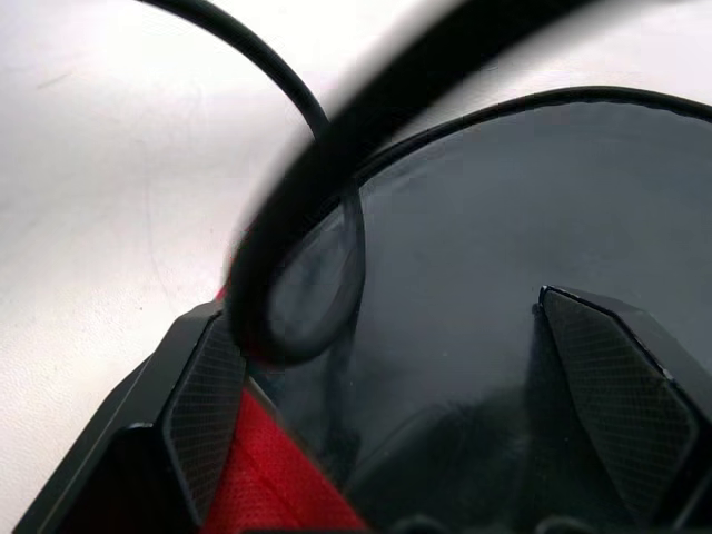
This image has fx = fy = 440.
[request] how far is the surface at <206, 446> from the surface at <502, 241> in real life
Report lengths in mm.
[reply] Around 83 millimetres, point to point.
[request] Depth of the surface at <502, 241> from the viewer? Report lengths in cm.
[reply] It's 11.3 centimetres away.
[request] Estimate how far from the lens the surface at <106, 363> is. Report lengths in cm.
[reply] The camera is 11.5 centimetres from the surface at <106, 363>.
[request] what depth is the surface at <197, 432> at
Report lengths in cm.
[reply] Roughly 6.9 centimetres.
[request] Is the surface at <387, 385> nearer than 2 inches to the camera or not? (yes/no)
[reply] No.
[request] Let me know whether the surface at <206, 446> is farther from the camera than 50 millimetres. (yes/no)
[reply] Yes.
